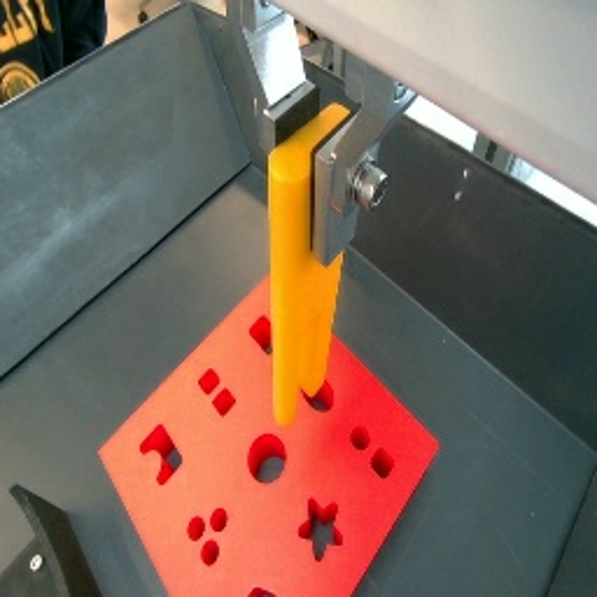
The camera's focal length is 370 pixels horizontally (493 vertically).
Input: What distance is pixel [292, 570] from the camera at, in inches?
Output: About 11.6 in
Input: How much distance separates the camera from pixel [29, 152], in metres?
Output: About 0.432 m
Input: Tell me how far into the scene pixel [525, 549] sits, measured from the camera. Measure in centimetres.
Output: About 33.4 cm
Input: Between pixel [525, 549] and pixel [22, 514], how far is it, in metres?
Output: About 0.499 m
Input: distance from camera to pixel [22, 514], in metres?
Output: About 0.375 m
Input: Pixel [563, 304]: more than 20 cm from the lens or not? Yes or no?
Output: Yes
